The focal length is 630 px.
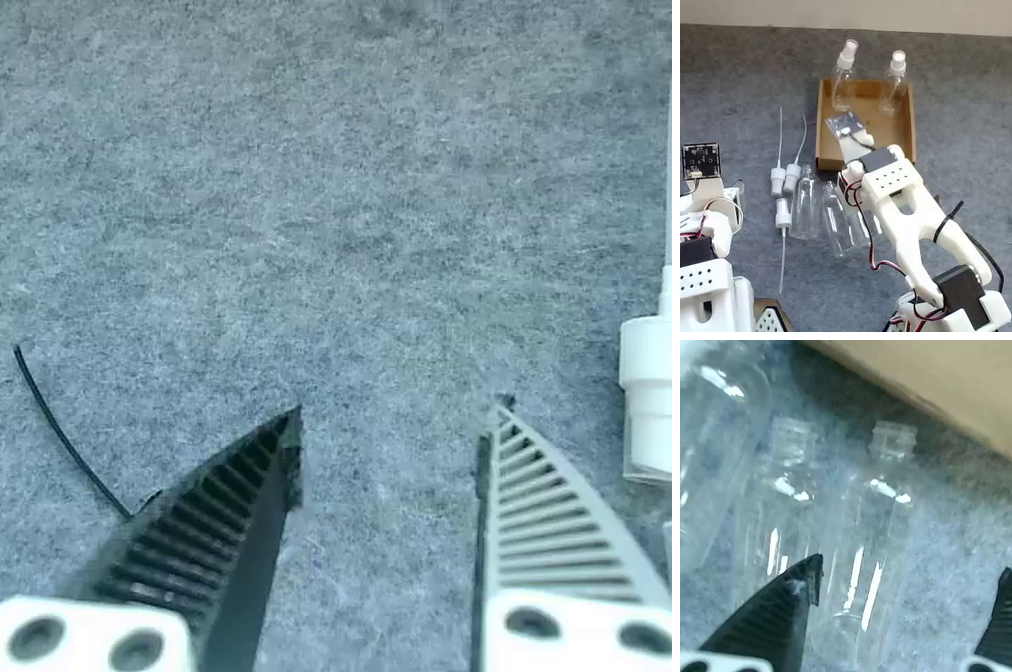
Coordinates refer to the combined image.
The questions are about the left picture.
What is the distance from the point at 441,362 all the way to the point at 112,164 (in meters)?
0.134

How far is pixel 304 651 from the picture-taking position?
0.163 m

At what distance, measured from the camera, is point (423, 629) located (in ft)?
0.529

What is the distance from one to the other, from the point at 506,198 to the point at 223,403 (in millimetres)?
107

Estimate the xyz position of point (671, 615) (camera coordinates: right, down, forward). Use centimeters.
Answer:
(3.9, 3.3, 7.5)

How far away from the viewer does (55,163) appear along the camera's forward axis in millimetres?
224

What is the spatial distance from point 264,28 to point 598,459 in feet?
0.609

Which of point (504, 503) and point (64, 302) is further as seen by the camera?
point (64, 302)

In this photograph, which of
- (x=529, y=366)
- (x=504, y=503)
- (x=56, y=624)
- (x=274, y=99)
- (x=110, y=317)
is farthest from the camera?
(x=274, y=99)

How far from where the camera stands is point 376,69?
0.221 m

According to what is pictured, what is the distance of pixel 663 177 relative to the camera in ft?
0.637

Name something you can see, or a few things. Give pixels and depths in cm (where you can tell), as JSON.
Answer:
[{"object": "thin black cable tie", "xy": [57, 429]}, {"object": "spray tops", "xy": [664, 390], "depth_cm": 15.8}]

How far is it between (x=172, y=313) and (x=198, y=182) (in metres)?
0.048

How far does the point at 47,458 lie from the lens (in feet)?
0.617

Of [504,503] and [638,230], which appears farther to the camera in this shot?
[638,230]

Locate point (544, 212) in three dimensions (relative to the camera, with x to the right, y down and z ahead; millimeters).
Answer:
(63, -38, 195)

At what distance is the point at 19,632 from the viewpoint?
0.073 m

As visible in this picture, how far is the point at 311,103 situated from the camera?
0.219 metres
